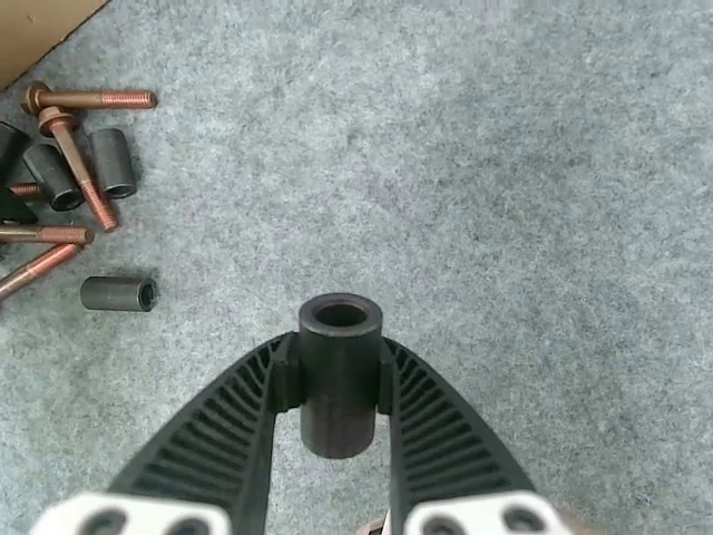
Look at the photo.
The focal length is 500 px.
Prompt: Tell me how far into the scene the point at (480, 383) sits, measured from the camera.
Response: 24 cm.

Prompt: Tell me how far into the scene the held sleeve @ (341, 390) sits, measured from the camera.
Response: 12 cm.

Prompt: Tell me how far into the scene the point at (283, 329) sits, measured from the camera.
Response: 26 cm.

